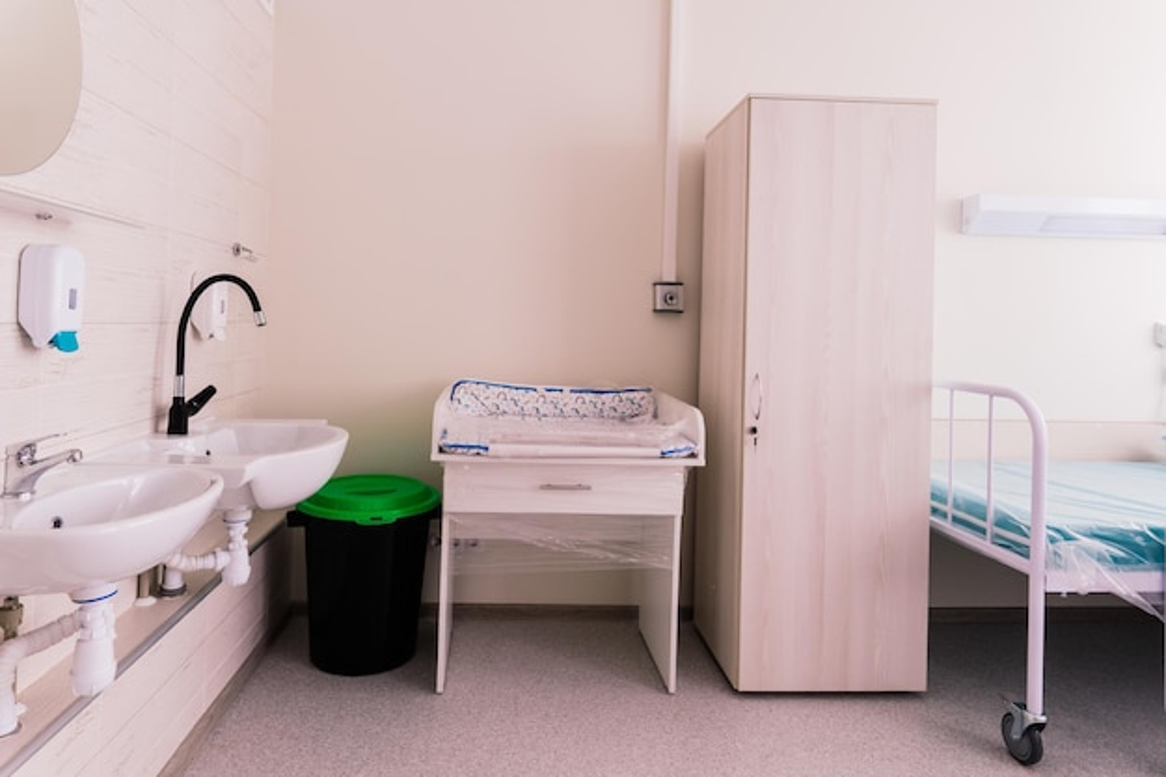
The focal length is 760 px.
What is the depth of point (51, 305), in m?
1.322
